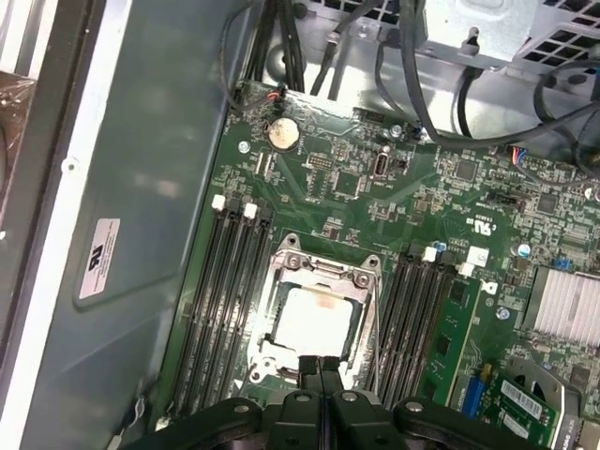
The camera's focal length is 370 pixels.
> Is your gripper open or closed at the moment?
My gripper looks closed, with its black fingertips together.
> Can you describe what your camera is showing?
I'm looking down into an open metal computer case with a green circuit board, a shiny processor in its socket, memory slots on both sides of it, and my black gripper at the bottom edge.
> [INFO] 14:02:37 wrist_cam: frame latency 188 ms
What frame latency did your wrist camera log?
The logged frame latency was 188 ms.
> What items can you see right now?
I can see a green circuit board, a processor in a metal socket frame, memory slots, a round coin-cell battery, black cables, a silver heatsink, a white label and my black gripper.
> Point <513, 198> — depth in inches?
I'd say 9.3in.
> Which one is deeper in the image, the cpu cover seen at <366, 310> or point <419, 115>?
The cpu cover seen at <366, 310> is further.
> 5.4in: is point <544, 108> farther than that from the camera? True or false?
True
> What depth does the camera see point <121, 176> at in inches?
About 5.4in.
